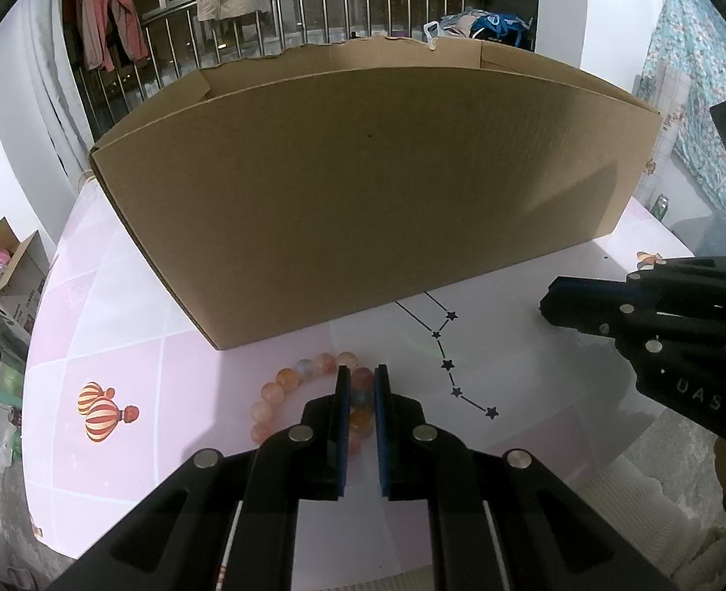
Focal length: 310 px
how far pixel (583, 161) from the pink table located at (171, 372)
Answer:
23.9 cm.
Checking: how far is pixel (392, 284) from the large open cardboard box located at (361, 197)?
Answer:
5.5 cm.
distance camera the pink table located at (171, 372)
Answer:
13.6 cm.
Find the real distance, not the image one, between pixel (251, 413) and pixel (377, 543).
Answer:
7.7 cm.
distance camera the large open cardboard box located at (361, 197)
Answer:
9.8 cm.
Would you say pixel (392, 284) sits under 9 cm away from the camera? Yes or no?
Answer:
No.
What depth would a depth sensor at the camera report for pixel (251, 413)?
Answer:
12.1 cm.
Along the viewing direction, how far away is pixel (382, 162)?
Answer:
9.0 cm.
